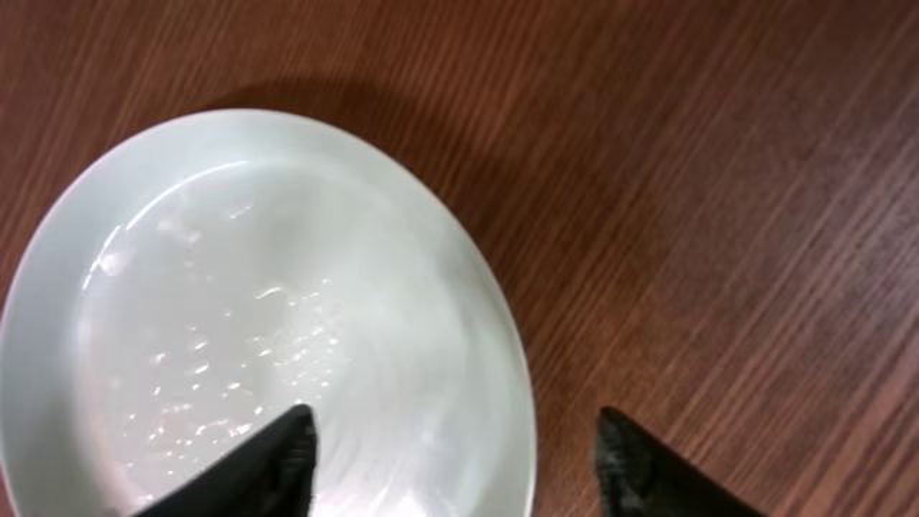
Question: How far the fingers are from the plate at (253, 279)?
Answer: 100 mm

